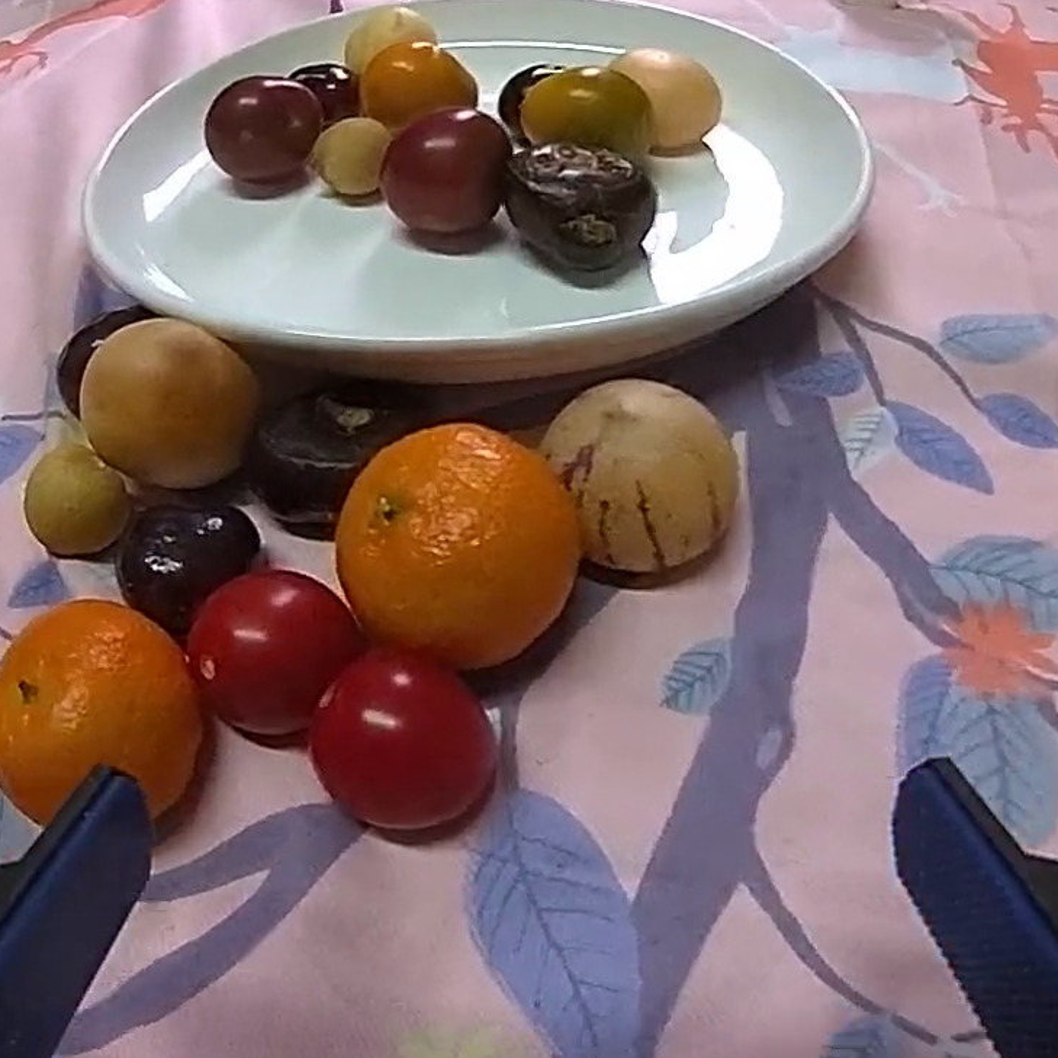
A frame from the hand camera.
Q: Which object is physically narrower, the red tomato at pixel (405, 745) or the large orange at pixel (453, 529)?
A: The red tomato.
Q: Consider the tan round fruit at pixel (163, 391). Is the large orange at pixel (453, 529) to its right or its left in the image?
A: Right.
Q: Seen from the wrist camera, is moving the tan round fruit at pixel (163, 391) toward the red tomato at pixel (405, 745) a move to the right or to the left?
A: Right.
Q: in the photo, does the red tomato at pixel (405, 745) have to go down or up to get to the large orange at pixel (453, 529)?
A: Up.
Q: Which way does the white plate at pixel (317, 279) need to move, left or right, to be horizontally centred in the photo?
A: Right.
